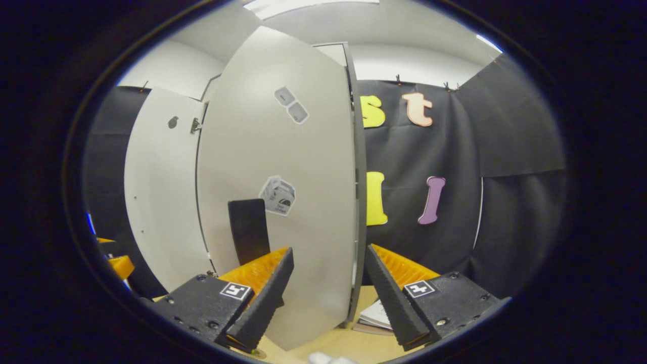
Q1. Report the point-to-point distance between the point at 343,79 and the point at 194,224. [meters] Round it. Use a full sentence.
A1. A string stretched from the point at 343,79 to the point at 194,224 would measure 0.61 m.

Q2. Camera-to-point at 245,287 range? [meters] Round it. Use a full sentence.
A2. The photo places the point at 245,287 at a depth of 0.07 m.

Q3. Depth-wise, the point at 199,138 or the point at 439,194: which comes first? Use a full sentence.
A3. Comparing the point at 199,138 with the point at 439,194, the nearer to the camera is the point at 199,138.

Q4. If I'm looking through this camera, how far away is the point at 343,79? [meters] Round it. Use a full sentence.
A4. The estimated depth of the point at 343,79 from the camera is 0.27 m.

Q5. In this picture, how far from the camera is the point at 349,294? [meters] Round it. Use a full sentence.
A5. The point at 349,294 lies at roughly 0.28 m from the camera.

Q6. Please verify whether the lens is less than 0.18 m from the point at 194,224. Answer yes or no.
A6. No

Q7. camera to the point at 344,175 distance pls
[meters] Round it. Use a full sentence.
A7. From the viewpoint of this photo, the point at 344,175 is 0.27 m away.

